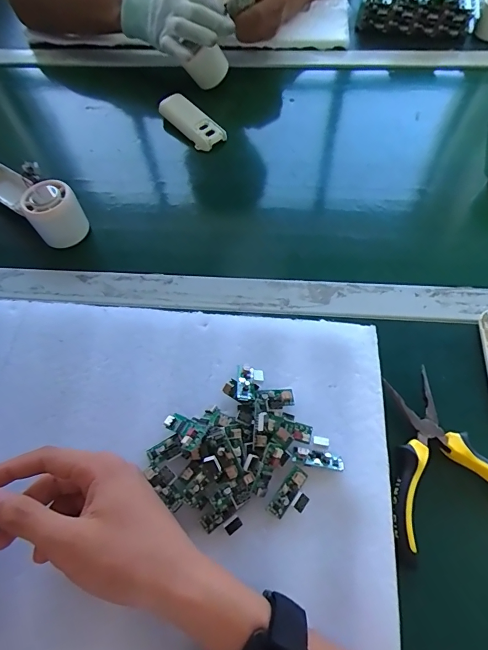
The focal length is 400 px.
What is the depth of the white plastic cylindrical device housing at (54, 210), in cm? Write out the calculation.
Edges: (37, 182), (71, 247)
Actual size ~ 8.2 cm
Size in the image = sqrt((71 - 37)**2 + (247 - 182)**2) = 73 px
Depth = focal length * actual size / size in the image = 400 * 8.2 / 73 = 44.9 cm
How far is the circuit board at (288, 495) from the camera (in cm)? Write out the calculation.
Edges: (306, 473), (276, 517)
Actual size ~ 4.0 cm
Size in the image = sqrt((306 - 276)**2 + (517 - 473)**2) = 53 px
Depth = focal length * actual size / size in the image = 400 * 4.0 / 53 = 30.2 cm
